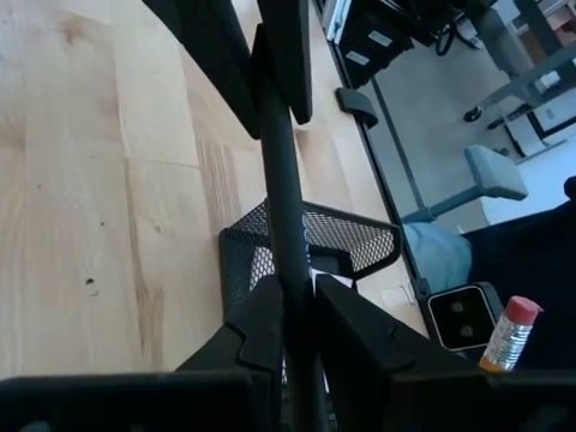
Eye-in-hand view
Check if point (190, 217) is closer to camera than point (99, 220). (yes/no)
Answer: No
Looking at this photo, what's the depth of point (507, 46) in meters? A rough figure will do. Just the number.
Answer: 3.42
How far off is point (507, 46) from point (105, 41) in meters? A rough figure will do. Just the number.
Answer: 3.98
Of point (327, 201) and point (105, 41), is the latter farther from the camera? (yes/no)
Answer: No
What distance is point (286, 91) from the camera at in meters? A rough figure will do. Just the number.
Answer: 0.11
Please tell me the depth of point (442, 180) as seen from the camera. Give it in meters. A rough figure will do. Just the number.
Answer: 2.54
